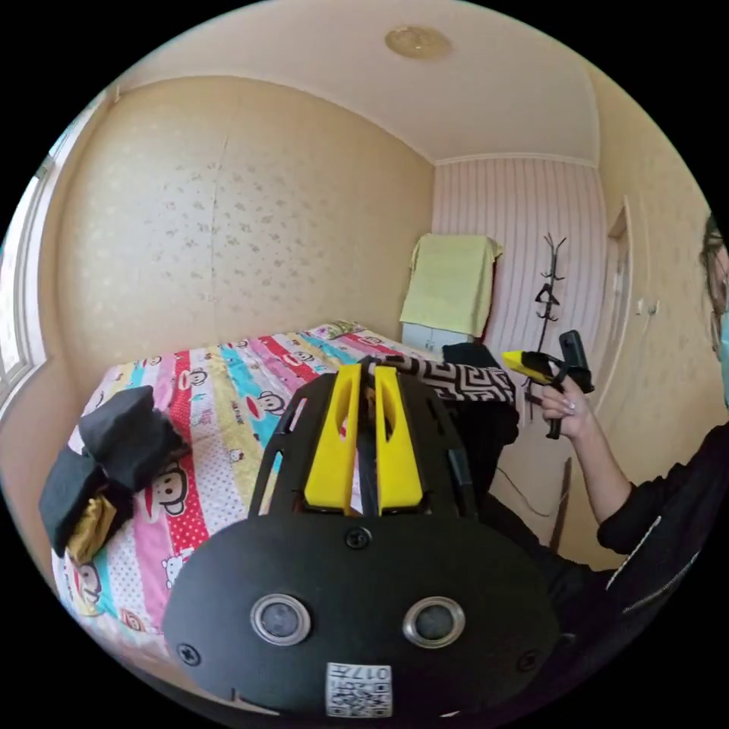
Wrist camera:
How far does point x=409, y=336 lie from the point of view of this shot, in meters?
2.376

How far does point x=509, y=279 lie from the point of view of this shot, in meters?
1.810

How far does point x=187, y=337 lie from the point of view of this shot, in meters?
1.129

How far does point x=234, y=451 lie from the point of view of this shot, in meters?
0.543

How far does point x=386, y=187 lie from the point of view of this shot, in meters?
1.651

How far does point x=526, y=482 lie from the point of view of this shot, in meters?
1.194

